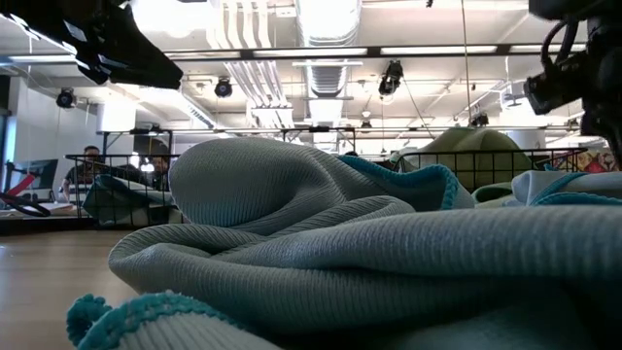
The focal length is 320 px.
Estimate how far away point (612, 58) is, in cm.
24.3
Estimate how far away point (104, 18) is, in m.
0.291
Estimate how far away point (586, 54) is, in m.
0.312
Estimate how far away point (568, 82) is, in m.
0.314
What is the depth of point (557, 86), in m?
0.319
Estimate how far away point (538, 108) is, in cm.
35.0
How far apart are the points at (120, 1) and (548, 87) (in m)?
0.474
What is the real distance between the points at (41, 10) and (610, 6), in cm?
53.9
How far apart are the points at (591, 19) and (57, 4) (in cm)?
49.0
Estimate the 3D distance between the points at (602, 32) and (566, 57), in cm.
4.4
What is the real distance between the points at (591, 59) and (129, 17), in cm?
44.8
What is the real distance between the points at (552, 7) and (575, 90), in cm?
8.9
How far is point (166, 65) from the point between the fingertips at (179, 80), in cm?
3.1
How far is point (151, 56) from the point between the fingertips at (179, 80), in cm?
4.4
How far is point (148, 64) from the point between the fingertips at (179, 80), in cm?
4.4
